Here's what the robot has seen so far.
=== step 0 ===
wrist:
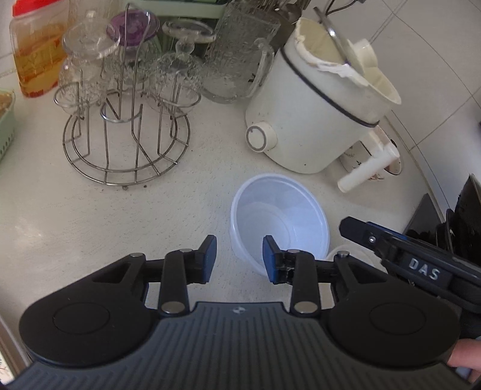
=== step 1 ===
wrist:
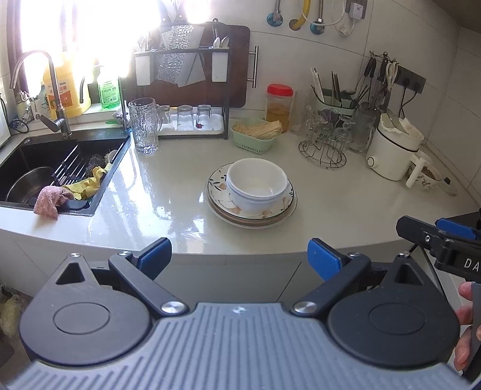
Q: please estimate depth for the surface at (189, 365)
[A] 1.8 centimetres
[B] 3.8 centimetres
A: [B] 3.8 centimetres
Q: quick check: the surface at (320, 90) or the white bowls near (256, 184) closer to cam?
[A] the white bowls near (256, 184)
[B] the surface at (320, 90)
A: [A] the white bowls near (256, 184)
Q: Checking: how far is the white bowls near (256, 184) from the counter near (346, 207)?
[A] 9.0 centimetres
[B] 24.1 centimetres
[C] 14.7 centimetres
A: [B] 24.1 centimetres
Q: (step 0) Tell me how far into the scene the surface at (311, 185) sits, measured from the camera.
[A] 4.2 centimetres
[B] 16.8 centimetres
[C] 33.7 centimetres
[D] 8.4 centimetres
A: [C] 33.7 centimetres
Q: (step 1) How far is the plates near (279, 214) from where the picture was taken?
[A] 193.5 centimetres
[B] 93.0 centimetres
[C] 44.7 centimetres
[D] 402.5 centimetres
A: [C] 44.7 centimetres
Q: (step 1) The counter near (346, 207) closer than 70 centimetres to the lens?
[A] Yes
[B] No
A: [A] Yes
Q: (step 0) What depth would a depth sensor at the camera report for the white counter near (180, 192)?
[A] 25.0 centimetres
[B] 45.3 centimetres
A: [A] 25.0 centimetres
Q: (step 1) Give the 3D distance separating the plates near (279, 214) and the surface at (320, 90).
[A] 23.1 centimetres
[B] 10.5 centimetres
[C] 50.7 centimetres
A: [C] 50.7 centimetres
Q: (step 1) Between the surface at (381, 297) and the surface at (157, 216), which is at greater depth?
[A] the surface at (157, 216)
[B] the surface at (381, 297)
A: [A] the surface at (157, 216)
